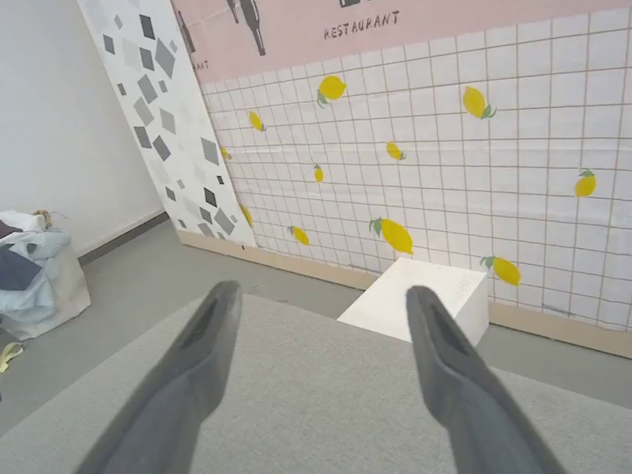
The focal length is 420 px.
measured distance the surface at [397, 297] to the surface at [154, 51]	1043 mm
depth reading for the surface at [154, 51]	1285 mm
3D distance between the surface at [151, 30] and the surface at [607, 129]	1198 mm
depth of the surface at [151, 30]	1246 mm
